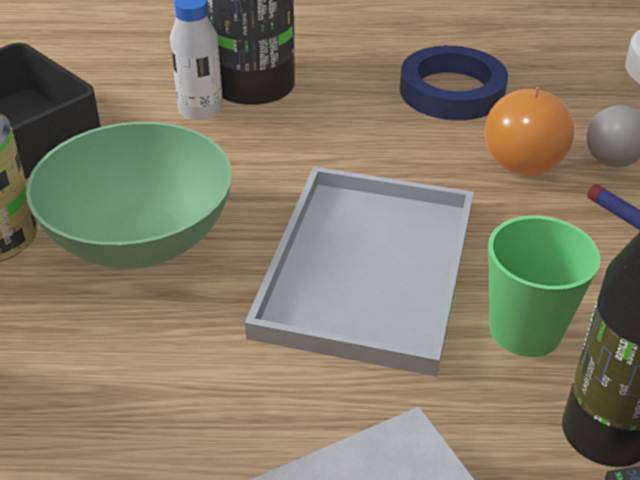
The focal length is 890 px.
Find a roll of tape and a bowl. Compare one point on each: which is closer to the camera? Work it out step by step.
Roll of tape: pixel (449, 100), depth ≈ 87.5 cm
Bowl: pixel (130, 193), depth ≈ 78.4 cm
Comparison: 78.4 < 87.5
Closer: bowl
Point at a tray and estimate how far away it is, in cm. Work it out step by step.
Location: (365, 271)
Edge pixels: (277, 249), (455, 284)
Apparent span = √((455 - 277)² + (284 - 249)²) = 181 px
Actual span ≈ 14.5 cm
Distance = focal length × actual span / apparent span = 890 × 14.5 / 181 = 71.3 cm
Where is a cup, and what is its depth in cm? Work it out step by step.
Location: (540, 261)
Edge pixels: (544, 217), (544, 354)
Apparent span = 354 - 217 = 137 px
Actual span ≈ 10.0 cm
Distance = focal length × actual span / apparent span = 890 × 10.0 / 137 = 65.0 cm
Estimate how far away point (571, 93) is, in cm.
92.9
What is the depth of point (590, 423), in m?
0.568
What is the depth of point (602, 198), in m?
0.777
